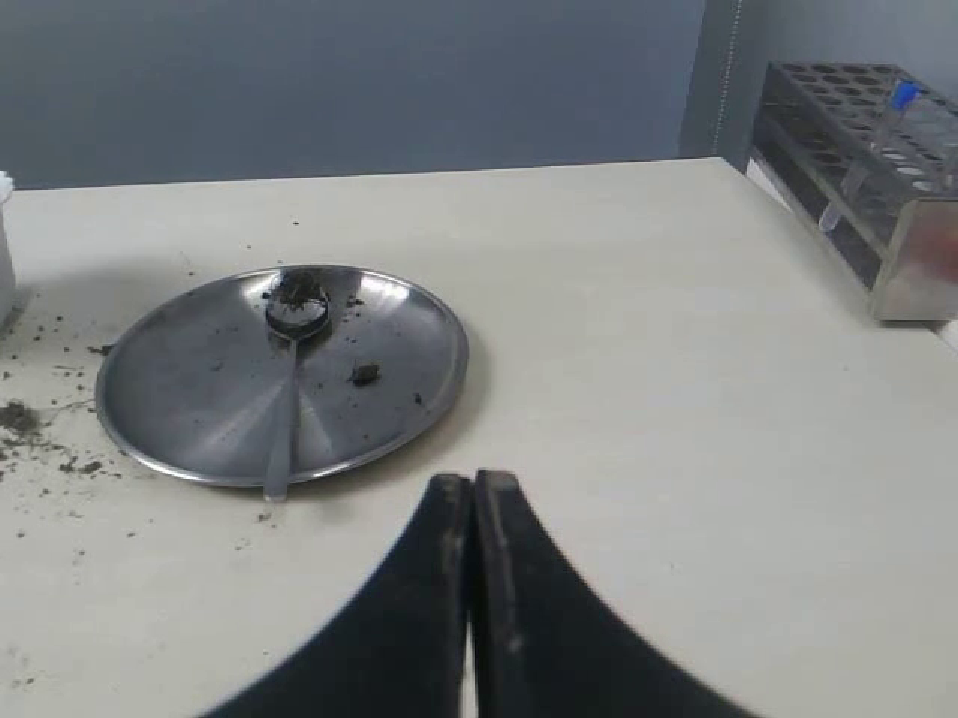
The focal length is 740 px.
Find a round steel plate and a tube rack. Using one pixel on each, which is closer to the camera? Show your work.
Round steel plate: at (392, 361), depth ≈ 44.1 cm
Tube rack: at (853, 166), depth ≈ 51.0 cm
Comparison: 44.1 < 51.0
Answer: round steel plate
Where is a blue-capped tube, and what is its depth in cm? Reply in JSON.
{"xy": [898, 100], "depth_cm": 49.4}
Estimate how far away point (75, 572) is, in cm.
32.5
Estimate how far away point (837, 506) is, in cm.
36.0
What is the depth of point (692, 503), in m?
0.36
